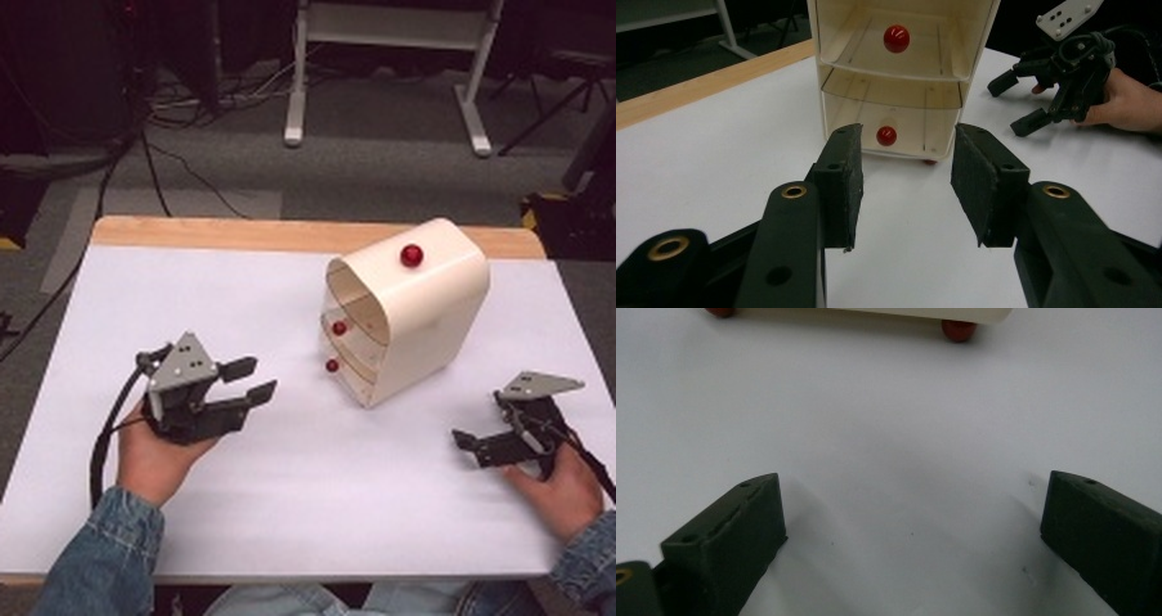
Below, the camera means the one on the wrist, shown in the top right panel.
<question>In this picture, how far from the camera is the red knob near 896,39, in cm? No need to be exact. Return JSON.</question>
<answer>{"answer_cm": 18}</answer>
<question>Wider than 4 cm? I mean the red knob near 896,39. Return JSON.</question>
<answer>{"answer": false}</answer>
